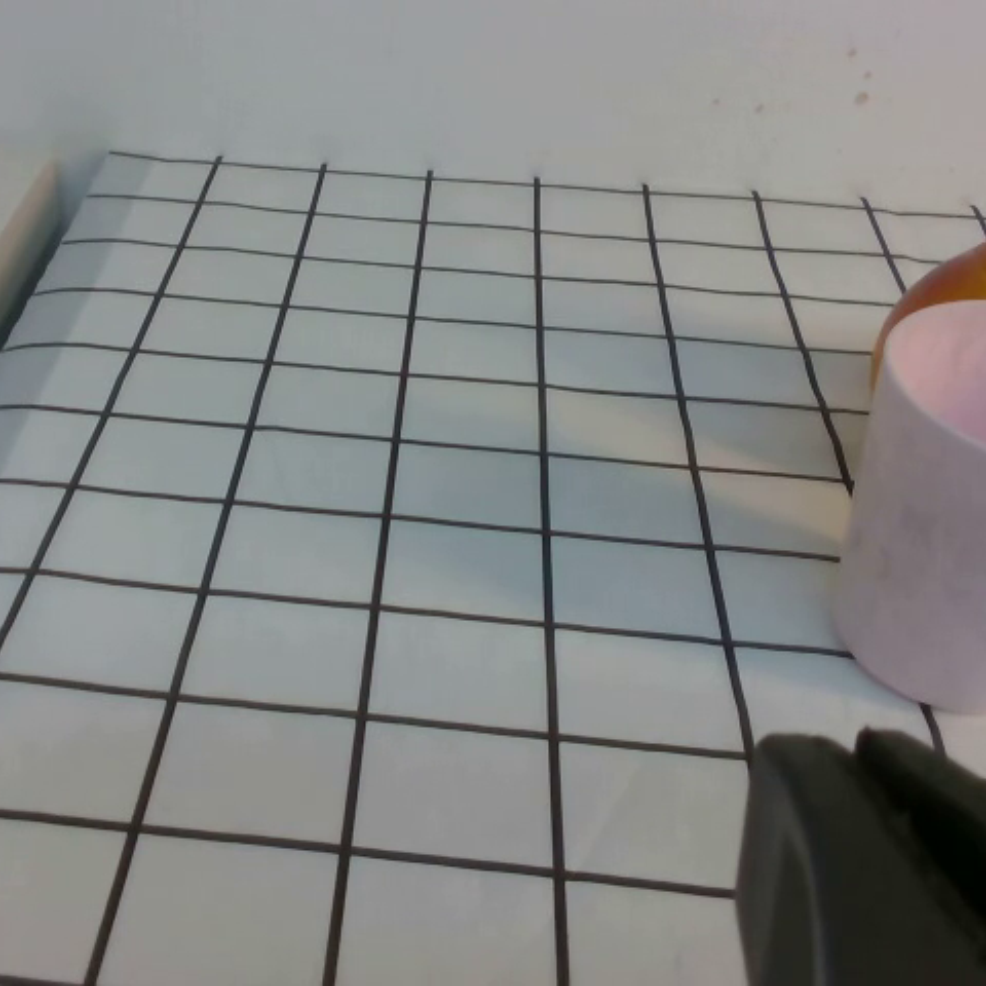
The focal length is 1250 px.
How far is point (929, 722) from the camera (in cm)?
32.5
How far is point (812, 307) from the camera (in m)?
0.484
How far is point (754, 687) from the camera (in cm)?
32.8
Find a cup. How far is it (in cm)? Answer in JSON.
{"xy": [937, 512], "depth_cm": 29.5}
